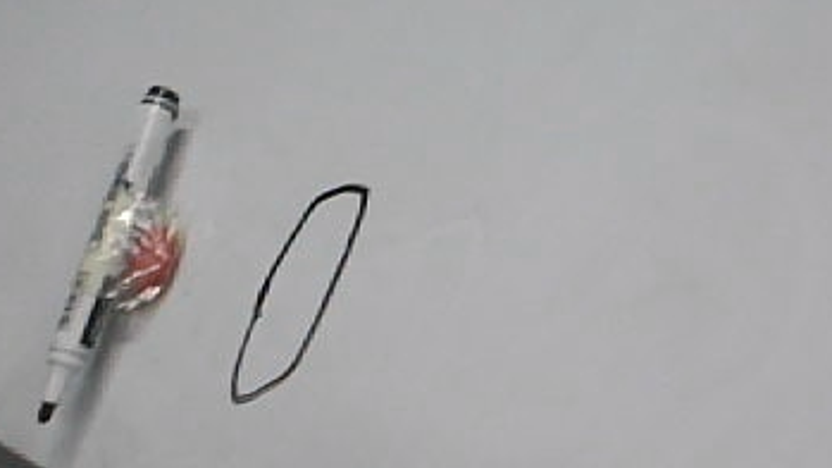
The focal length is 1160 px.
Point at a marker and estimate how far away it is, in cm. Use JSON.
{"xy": [139, 177], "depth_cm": 45.9}
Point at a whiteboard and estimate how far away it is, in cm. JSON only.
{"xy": [764, 87], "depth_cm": 33.5}
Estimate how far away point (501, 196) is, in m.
0.375
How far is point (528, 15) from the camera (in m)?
0.397
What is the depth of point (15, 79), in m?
0.571
